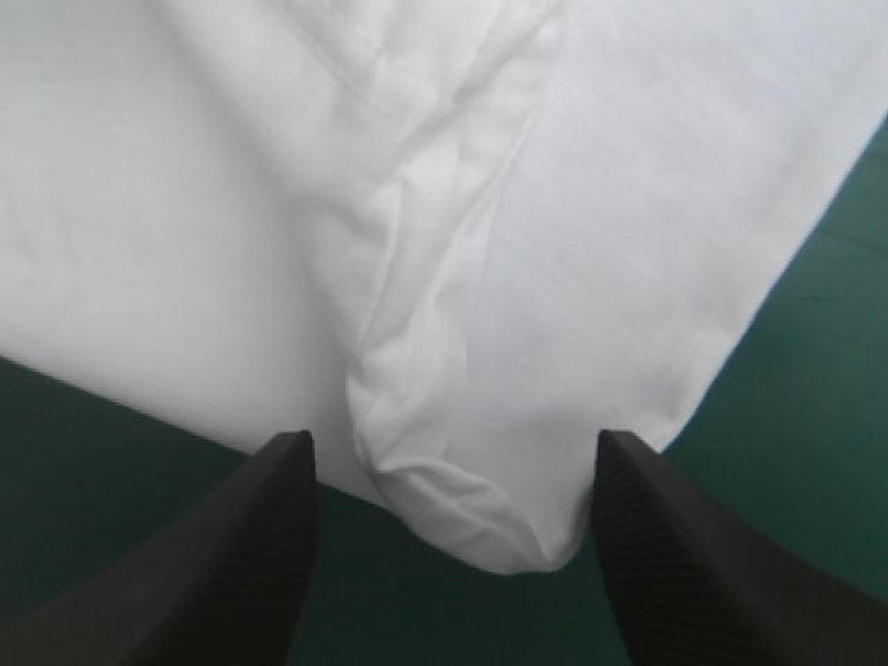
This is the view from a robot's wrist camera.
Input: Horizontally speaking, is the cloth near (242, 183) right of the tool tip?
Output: No
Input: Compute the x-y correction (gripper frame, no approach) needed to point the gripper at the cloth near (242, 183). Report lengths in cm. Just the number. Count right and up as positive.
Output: -4.0, 4.7
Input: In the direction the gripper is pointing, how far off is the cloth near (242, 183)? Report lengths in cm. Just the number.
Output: 3.0
